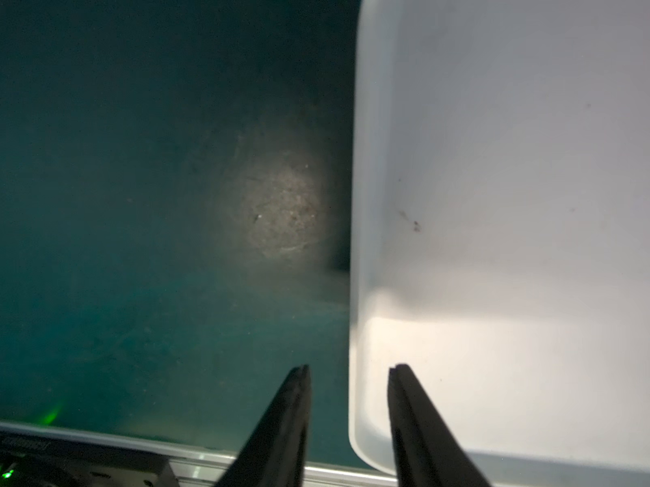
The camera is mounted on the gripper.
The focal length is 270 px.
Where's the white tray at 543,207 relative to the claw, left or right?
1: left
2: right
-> 2: right
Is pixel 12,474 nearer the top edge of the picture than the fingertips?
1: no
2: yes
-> 1: no
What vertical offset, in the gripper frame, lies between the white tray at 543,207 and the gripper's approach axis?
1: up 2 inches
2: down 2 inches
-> 1: up 2 inches
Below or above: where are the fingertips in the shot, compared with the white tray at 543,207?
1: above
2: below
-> 2: below
